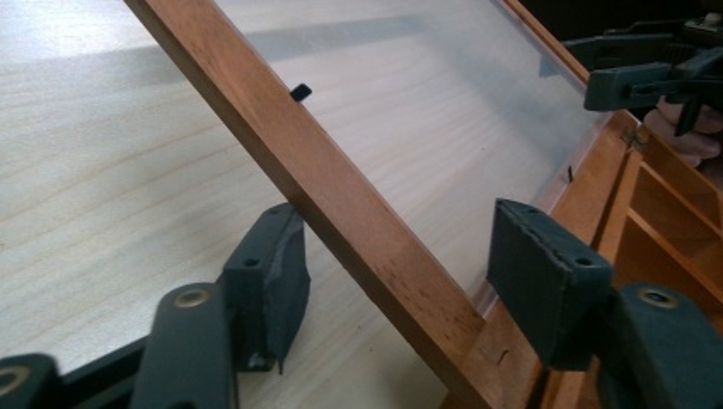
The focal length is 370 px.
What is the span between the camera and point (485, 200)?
0.212 meters

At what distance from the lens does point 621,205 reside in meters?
0.164

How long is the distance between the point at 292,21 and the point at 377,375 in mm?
206

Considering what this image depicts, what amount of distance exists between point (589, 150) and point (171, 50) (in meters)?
0.196

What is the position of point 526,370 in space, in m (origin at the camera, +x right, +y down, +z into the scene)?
(0.037, 0.037, 0.083)

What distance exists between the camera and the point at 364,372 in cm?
12.6

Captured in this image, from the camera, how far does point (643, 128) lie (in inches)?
9.49

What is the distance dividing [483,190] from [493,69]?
16.7 centimetres

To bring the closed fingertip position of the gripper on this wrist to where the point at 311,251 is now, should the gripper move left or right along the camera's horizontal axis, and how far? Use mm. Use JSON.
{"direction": "left", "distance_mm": 29}

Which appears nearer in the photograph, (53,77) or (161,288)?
(161,288)

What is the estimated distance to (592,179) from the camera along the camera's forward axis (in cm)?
17.6

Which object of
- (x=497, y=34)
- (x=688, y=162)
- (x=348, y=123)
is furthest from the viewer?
(x=497, y=34)

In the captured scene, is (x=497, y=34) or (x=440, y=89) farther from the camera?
(x=497, y=34)

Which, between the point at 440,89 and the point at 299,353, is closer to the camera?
the point at 299,353

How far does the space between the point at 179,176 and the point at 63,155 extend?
0.035 meters

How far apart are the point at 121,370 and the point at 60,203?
0.080 m

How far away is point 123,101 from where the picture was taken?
0.143 metres

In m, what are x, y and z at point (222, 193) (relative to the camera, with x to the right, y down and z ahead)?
(-0.053, -0.004, 0.140)

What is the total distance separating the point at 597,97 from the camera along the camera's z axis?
8.42 inches

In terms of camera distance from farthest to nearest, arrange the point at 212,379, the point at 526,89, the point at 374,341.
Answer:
1. the point at 526,89
2. the point at 374,341
3. the point at 212,379

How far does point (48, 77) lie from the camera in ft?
0.442

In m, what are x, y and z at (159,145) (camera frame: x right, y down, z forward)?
(-0.076, -0.022, 0.139)

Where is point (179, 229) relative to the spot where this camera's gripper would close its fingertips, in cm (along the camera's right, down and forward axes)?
(-7.1, 0.1, 1.2)

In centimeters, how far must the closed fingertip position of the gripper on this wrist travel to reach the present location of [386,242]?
2.5

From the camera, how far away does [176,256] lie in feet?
0.392

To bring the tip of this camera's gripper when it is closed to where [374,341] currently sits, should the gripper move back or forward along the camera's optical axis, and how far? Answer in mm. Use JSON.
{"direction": "forward", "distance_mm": 20}

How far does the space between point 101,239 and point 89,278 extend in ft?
0.042
